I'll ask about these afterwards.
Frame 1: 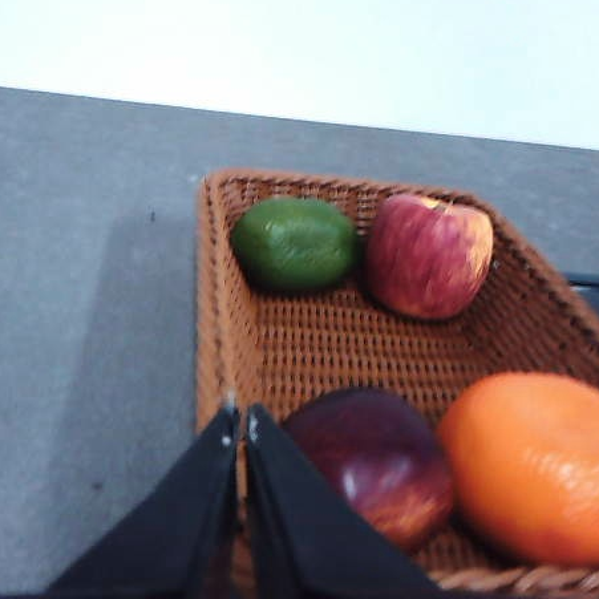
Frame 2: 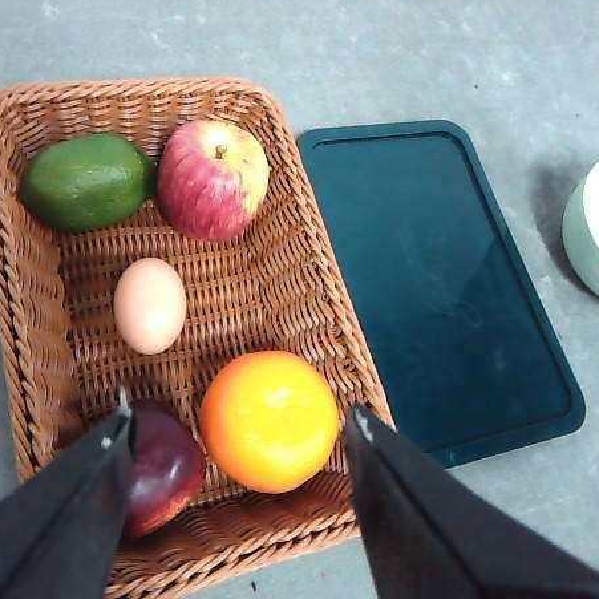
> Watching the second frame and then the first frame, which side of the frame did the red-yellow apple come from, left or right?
left
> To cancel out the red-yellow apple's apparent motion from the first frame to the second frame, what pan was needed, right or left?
left
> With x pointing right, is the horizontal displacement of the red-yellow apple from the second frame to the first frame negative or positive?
positive
